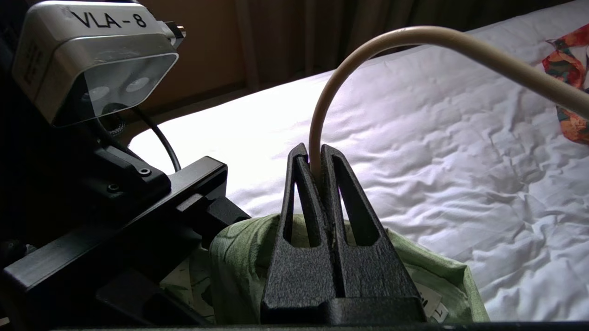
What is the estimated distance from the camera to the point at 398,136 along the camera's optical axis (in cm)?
64.3

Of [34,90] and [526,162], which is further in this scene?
[526,162]

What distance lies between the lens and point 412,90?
2.354 feet

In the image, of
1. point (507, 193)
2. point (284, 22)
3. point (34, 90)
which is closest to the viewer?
point (34, 90)

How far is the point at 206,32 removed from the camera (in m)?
1.518

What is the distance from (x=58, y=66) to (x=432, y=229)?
0.554m

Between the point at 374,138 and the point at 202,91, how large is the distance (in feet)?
4.541

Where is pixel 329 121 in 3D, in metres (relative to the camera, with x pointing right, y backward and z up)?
(0.079, -0.665, 0.099)

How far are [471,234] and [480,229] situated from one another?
21 mm

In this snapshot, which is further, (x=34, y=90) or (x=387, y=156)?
(x=387, y=156)

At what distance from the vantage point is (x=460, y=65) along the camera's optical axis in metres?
0.761

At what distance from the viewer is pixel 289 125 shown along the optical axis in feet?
2.165

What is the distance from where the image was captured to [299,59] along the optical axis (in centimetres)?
176.0

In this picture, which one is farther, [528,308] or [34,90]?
[528,308]

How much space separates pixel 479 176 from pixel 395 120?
0.668ft

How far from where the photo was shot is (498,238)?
514 mm

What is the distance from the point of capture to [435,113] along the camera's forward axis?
678mm

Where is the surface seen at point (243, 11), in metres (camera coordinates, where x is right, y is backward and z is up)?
(-0.249, -1.447, 0.749)

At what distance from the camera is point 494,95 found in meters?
0.704

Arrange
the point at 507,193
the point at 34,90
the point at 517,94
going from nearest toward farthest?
the point at 34,90 → the point at 507,193 → the point at 517,94

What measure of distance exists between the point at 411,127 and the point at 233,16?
123.2 cm

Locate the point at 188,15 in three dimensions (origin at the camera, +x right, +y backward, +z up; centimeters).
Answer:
(-50.8, -142.4, 72.2)

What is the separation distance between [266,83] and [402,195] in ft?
4.728
